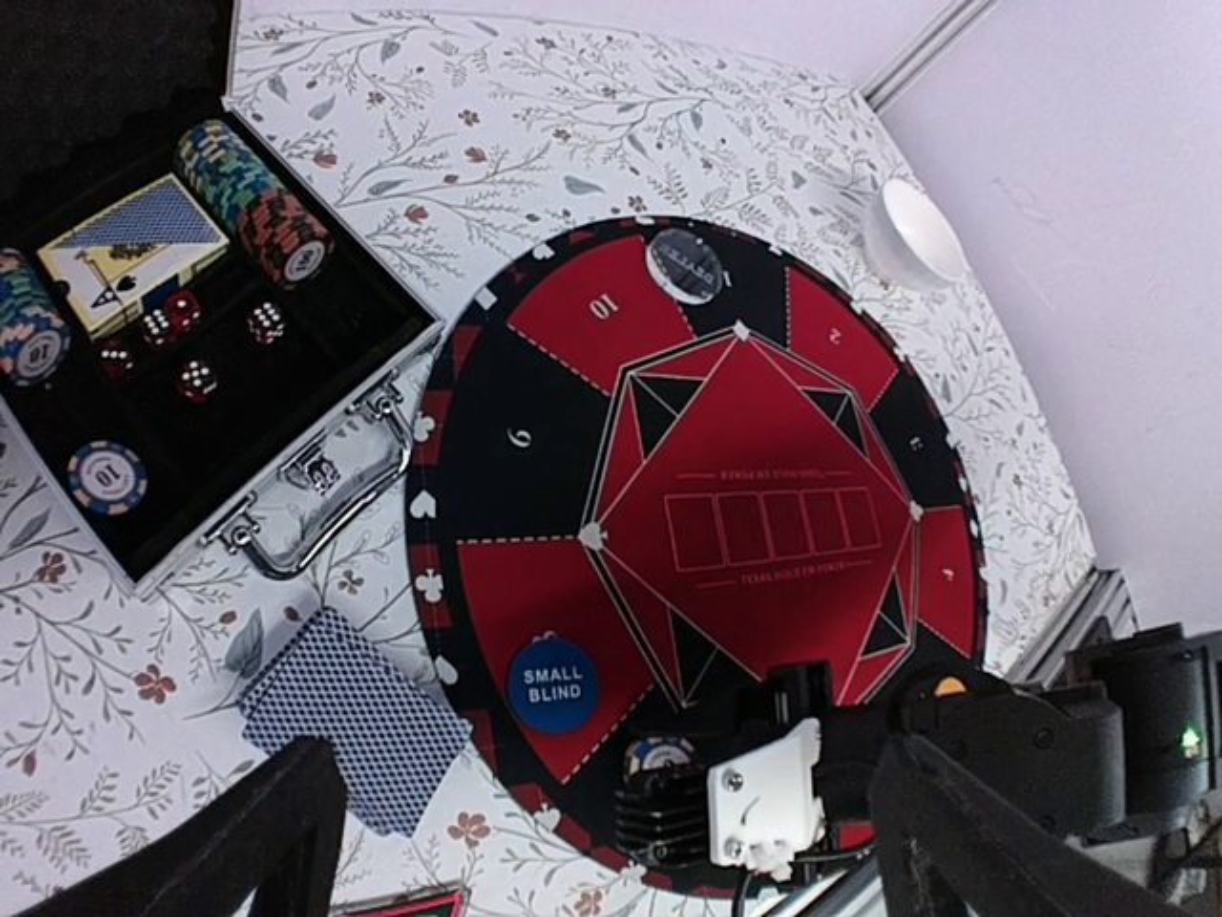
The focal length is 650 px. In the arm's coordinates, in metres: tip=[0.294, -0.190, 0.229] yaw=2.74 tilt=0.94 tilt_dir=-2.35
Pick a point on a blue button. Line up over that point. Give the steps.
Blue button: at (554, 679)
Going straight down, the gripper lands at: (406, 730)
Gap right in the picture ≈ 0.077 m
Gap up in the picture ≈ 0.028 m
Picture right, in the arm's axes = (cos(yaw), sin(yaw)) = (cos(2.74), sin(2.74)) = (-0.920, 0.391)
Picture up, in the arm's axes = (-sin(yaw), cos(yaw)) = (-0.391, -0.920)
Move = gap right × picture right + gap up × picture up = 0.077 × (-0.920, 0.391) + 0.028 × (-0.391, -0.920) = (-0.082, 0.004) m
Goal = tip + move = (0.294, -0.190) + (-0.082, 0.004) = (0.212, -0.186) m
Distance to move = √((-0.082)² + 0.004²) = 0.082 m
Lined up to begin with (within 0.02 m)? 0.082 ≥ 0.02, so no
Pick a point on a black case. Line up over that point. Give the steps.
Black case: at (107, 81)
Going straight down, the gripper lands at: (406, 730)
Gap right in the picture ≈ -0.208 m
Gap up in the picture ≈ 0.265 m
Picture right, in the arm's axes = (cos(yaw), sin(yaw)) = (cos(2.74), sin(2.74)) = (-0.920, 0.391)
Picture up, in the arm's axes = (-sin(yaw), cos(yaw)) = (-0.391, -0.920)
Move = gap right × picture right + gap up × picture up = -0.208 × (-0.920, 0.391) + 0.265 × (-0.391, -0.920) = (0.088, -0.325) m
Goal = tip + move = (0.294, -0.190) + (0.088, -0.325) = (0.382, -0.515) m
Distance to move = √(0.088² + (-0.325)²) = 0.337 m
Lined up to begin with (within 0.02 m)? 0.337 ≥ 0.02, so no
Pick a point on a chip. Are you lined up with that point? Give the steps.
Chip: at (107, 478)
Going straight down, the gripper lands at: (406, 730)
Gap right in the picture ≈ -0.151 m
Gap up in the picture ≈ 0.092 m
Picture right, in the arm's axes = (cos(yaw), sin(yaw)) = (cos(2.74), sin(2.74)) = (-0.920, 0.391)
Picture up, in the arm's axes = (-sin(yaw), cos(yaw)) = (-0.391, -0.920)
Move = gap right × picture right + gap up × picture up = -0.151 × (-0.920, 0.391) + 0.092 × (-0.391, -0.920) = (0.103, -0.144) m
Goal = tip + move = (0.294, -0.190) + (0.103, -0.144) = (0.397, -0.334) m
Distance to move = √(0.103² + (-0.144)²) = 0.177 m
Lined up (within 0.02 m)? 0.177 ≥ 0.02, so no
